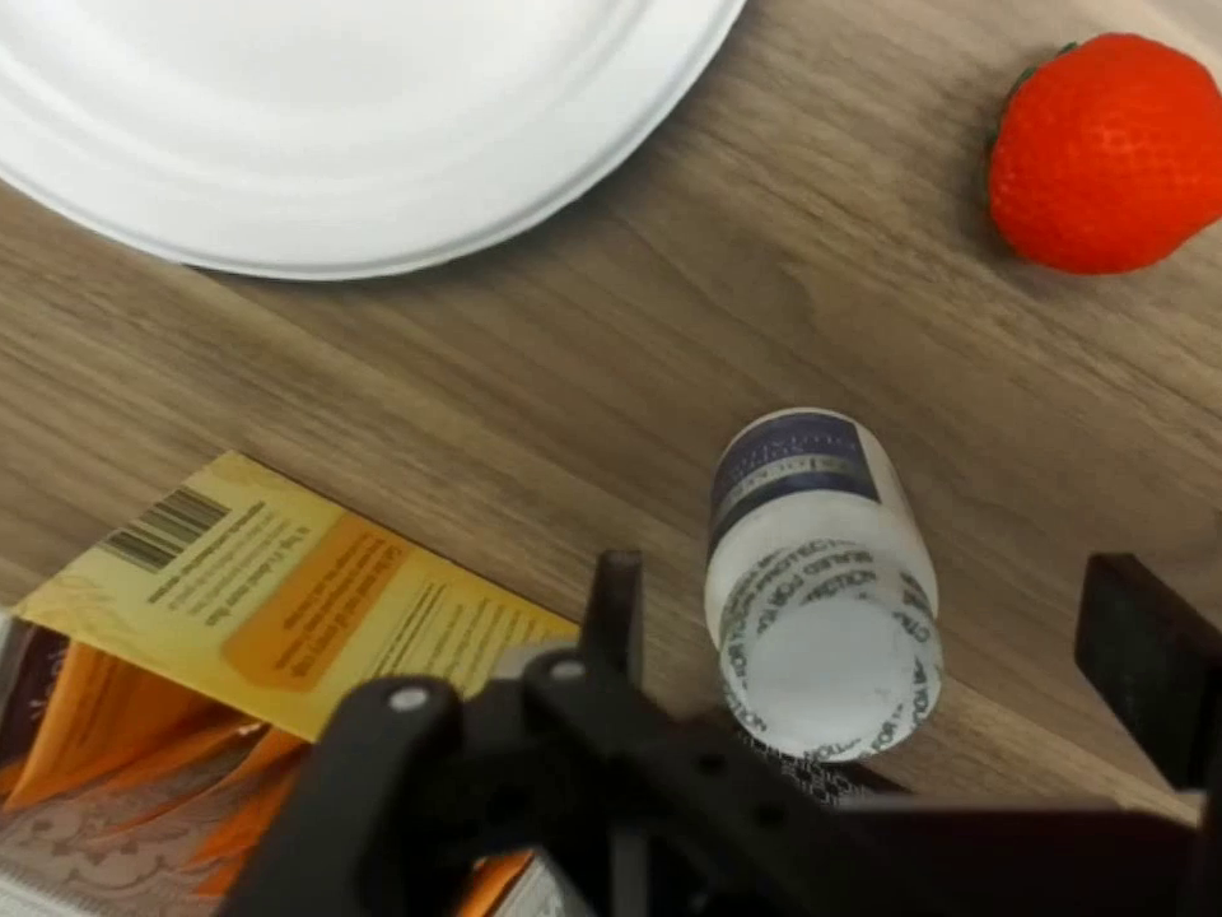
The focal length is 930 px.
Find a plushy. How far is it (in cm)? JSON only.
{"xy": [1116, 157], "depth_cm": 16.9}
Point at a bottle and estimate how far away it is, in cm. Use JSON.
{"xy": [825, 585], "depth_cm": 16.2}
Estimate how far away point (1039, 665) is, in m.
0.26
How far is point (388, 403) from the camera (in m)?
0.24
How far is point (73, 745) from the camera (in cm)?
20.0
